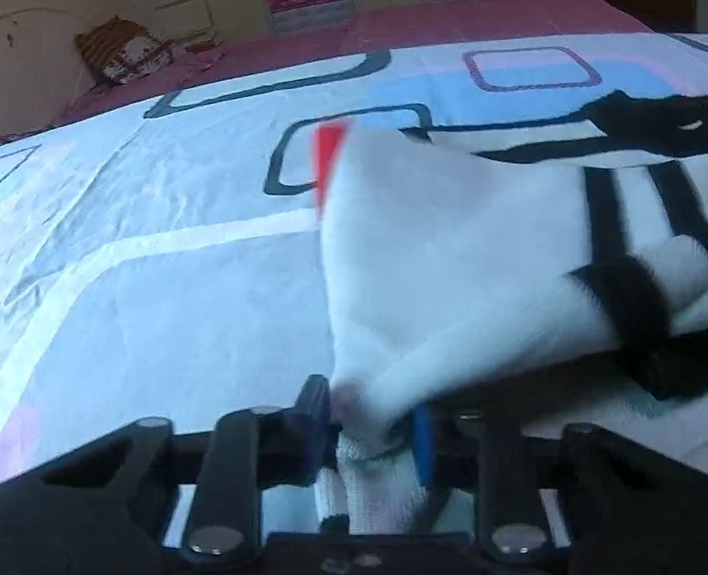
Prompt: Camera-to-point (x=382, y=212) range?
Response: around 21.6 cm

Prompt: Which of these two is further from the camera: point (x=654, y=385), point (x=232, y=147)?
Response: point (x=232, y=147)

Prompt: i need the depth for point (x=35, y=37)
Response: around 124.0 cm

